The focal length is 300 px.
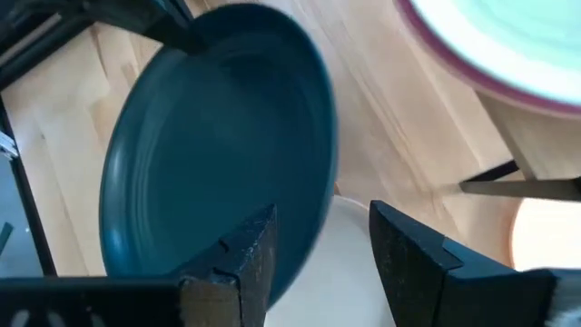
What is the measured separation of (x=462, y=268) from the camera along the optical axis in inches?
2.39

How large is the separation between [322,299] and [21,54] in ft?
1.770

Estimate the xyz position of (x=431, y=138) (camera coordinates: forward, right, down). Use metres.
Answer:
(0.300, 0.138, -0.026)

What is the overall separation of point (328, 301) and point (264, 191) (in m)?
0.201

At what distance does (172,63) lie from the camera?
0.725 ft

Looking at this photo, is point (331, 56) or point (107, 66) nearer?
point (331, 56)

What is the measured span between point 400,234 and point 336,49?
29.2 cm

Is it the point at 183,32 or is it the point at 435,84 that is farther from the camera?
the point at 435,84

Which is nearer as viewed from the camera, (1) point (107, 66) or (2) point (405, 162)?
(2) point (405, 162)

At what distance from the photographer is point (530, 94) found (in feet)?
0.416

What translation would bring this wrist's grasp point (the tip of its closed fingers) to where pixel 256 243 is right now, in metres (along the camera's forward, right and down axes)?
(-0.038, -0.020, 0.001)

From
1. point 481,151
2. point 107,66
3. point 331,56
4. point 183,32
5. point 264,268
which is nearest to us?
point 264,268

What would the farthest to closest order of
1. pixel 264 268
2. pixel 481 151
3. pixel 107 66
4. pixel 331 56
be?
pixel 107 66 → pixel 331 56 → pixel 481 151 → pixel 264 268

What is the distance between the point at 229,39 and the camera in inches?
7.86

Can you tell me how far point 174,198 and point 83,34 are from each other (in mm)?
376

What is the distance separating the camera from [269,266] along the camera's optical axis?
8.7 centimetres

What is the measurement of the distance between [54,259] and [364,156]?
1.458 ft

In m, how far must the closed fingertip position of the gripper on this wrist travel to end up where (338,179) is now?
0.214

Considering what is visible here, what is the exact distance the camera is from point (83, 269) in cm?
39.7

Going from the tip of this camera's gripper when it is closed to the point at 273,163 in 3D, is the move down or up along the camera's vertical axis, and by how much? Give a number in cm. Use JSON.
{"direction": "up", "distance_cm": 1.9}

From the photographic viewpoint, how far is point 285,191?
16.2 cm

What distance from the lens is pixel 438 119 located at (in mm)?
299

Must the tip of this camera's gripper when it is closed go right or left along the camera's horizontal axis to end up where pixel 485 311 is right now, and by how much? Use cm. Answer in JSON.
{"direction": "right", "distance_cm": 2.2}

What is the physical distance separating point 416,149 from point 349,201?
8.7 centimetres

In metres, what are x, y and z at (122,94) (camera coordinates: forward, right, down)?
(0.399, -0.237, -0.094)

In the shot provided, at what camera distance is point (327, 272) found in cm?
31.7

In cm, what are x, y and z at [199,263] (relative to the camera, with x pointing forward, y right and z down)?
(6.2, -2.0, 2.1)
